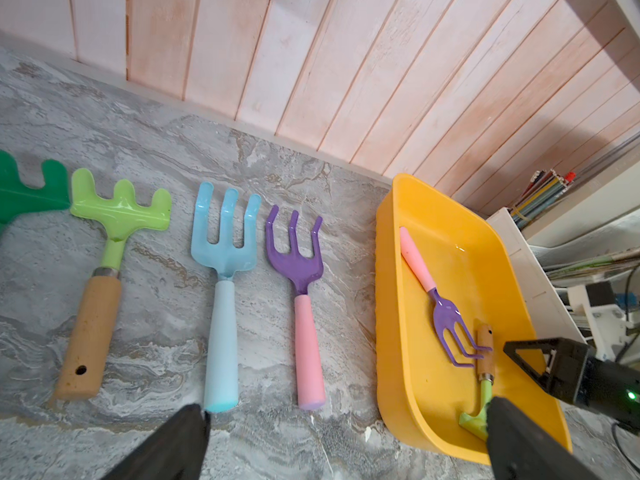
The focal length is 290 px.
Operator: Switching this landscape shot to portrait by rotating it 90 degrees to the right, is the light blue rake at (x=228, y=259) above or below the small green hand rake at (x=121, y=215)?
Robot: below
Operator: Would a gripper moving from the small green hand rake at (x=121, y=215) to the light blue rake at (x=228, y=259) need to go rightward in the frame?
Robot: yes
